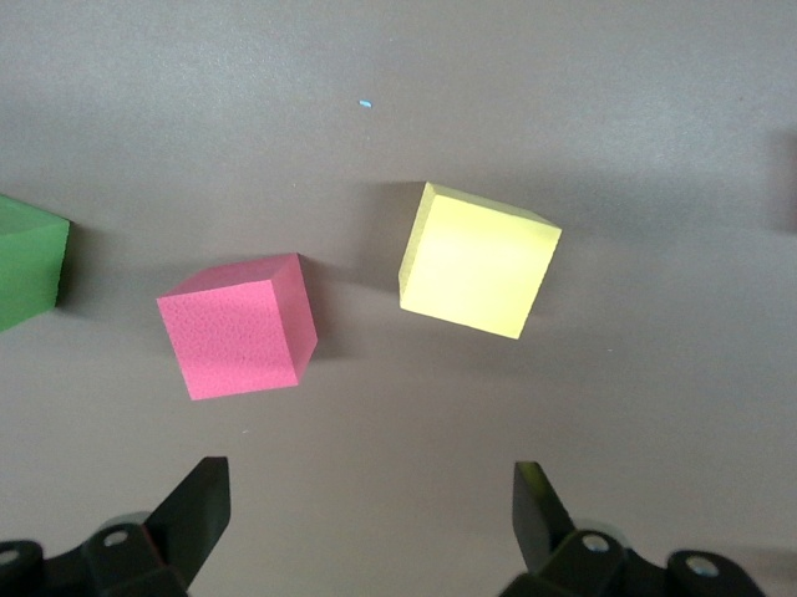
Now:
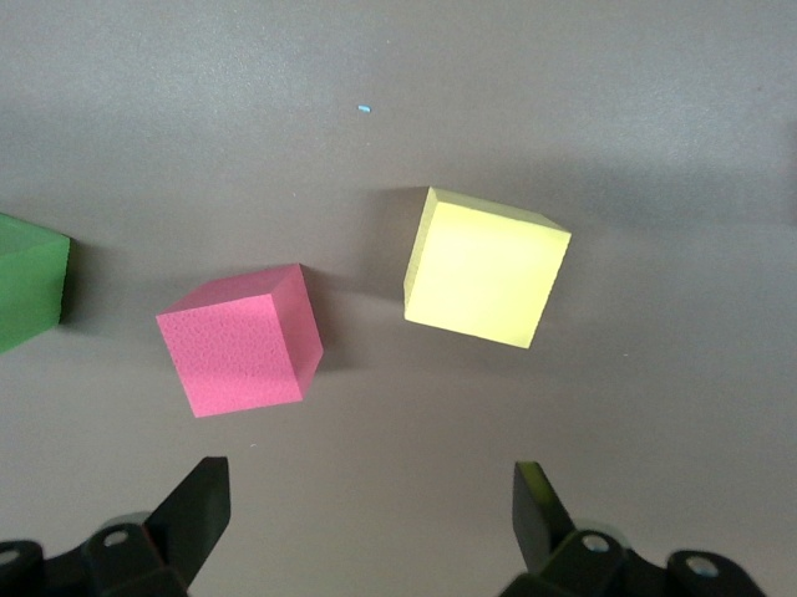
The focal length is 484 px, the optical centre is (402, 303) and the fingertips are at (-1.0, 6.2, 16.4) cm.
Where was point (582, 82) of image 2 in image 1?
[575, 86]
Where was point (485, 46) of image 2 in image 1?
[483, 48]
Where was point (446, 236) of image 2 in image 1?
[442, 229]
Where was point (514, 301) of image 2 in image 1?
[506, 293]
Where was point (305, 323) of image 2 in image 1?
[302, 311]
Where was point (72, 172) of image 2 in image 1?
[74, 156]
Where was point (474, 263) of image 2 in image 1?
[468, 255]
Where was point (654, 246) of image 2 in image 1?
[639, 246]
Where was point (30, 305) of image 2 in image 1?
[28, 286]
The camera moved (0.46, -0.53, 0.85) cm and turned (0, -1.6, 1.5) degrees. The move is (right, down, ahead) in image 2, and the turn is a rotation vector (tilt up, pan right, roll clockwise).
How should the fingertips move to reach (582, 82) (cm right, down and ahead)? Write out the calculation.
Match in image 1: (575, 86)
Lens distortion: small
With the camera's turn undone = (575, 86) rotated by (0, 1.6, -1.5) degrees = (585, 79)
Shift in x = 585 - 582 = 3 px, too small to triangulate
Depth by eye: about 25.2 cm
Right of the camera: about 9.5 cm
Down from the camera: about -11.7 cm
From the fingertips = (right, down, depth) - fingertips = (9.5, -11.7, 25.2) - (-1.0, 6.2, 16.4) = (10.5, -17.9, 8.8) cm
If I closed now, would that point be between the fingertips? no
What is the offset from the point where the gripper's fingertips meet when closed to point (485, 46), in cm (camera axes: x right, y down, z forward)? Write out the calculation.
Match in image 1: (483, 48)
Lens distortion: small
With the camera's turn undone = (483, 48) rotated by (0, 1.6, -1.5) degrees = (490, 45)
Shift in x = 490 - 485 = 5 px, too small to triangulate
Depth by eye: about 24.7 cm
Right of the camera: about 4.3 cm
Down from the camera: about -13.3 cm
From the fingertips = (right, down, depth) - fingertips = (4.3, -13.3, 24.7) - (-1.0, 6.2, 16.4) = (5.3, -19.5, 8.3) cm
If I closed now, would that point be between the fingertips? no
